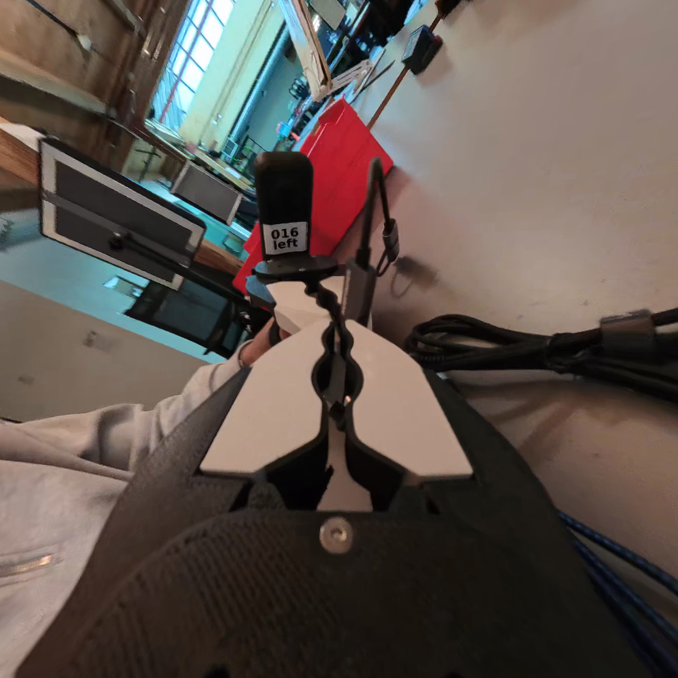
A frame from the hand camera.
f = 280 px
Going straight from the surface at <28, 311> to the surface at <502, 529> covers 467.3 cm.
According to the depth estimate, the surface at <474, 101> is 29.7 cm from the camera.
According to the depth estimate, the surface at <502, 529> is 5.5 cm from the camera.
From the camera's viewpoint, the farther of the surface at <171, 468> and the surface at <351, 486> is the surface at <351, 486>.
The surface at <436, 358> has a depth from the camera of 16.0 cm.
